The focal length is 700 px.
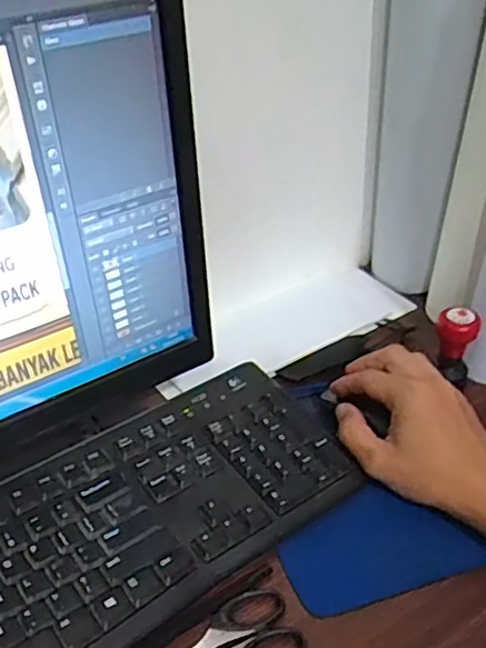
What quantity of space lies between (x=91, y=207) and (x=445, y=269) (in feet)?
1.24

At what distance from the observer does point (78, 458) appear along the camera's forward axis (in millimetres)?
497

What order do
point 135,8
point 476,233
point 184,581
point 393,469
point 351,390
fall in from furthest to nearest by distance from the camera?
point 476,233, point 351,390, point 393,469, point 184,581, point 135,8

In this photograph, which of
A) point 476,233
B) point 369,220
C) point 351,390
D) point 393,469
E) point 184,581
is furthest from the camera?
point 369,220

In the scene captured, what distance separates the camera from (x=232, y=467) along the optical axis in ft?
1.64

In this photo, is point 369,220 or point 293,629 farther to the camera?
point 369,220

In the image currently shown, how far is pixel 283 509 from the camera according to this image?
1.564 feet

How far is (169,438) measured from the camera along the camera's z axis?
0.52 meters

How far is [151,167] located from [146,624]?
27.5 centimetres

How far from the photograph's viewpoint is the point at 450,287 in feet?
2.17

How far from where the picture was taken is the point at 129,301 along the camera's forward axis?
0.46m

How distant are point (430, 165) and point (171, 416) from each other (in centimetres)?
31.9

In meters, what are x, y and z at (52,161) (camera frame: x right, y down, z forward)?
(-0.101, -0.084, 0.394)

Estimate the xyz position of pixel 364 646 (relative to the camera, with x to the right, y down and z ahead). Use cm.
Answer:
(7.6, 20.3, 41.3)

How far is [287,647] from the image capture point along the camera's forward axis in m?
0.41

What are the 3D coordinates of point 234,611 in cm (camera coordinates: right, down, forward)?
(-0.6, 18.4, 42.4)

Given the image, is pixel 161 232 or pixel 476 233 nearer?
pixel 161 232

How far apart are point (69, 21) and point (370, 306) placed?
0.43m

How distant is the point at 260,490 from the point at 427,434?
0.12 meters

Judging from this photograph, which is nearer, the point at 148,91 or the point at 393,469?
the point at 148,91

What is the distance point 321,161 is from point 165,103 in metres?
0.28

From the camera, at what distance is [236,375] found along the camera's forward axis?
0.57 meters

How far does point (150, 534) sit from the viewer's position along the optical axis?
45.4 cm
